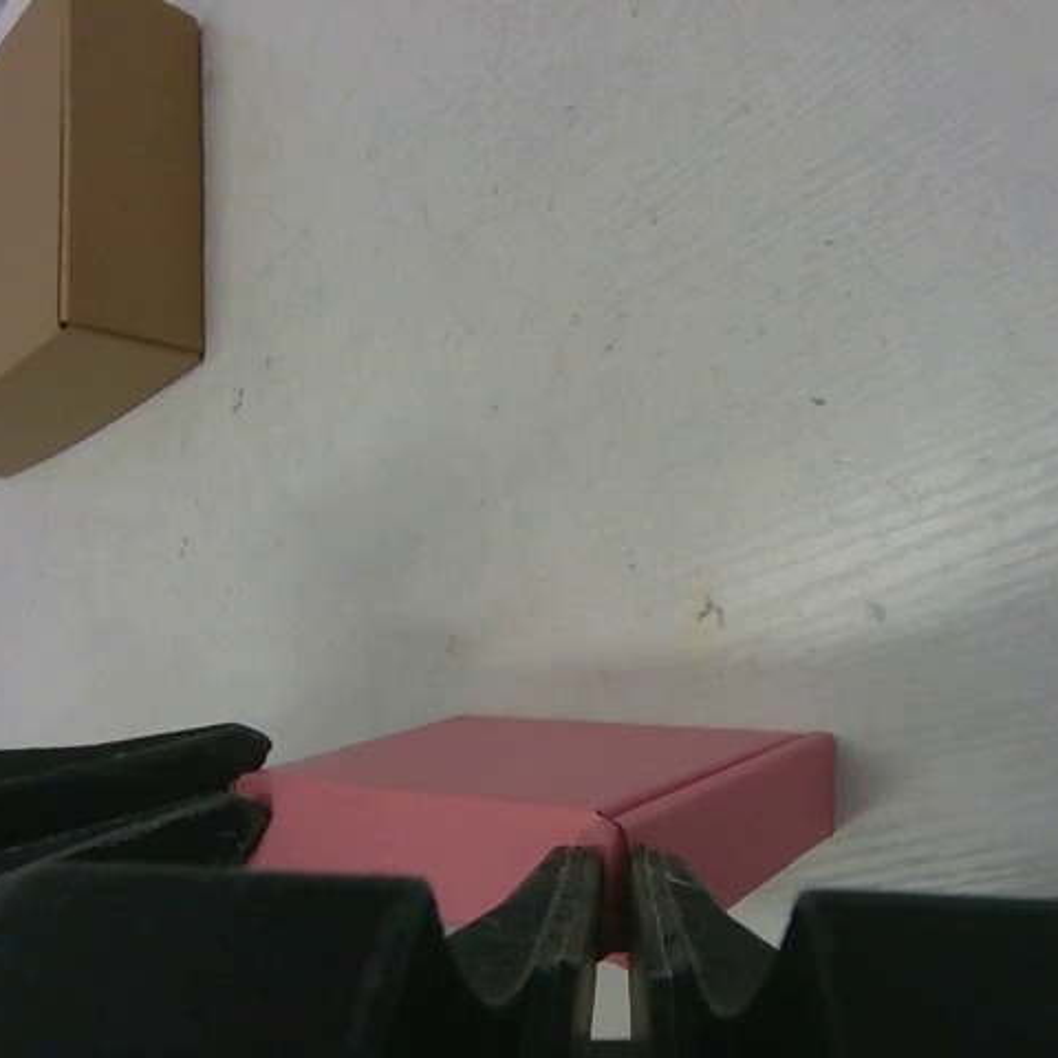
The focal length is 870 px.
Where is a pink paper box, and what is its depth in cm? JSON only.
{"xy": [457, 803], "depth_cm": 16.1}
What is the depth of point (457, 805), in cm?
16.1
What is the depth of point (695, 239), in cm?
23.8
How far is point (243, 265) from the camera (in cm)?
38.7
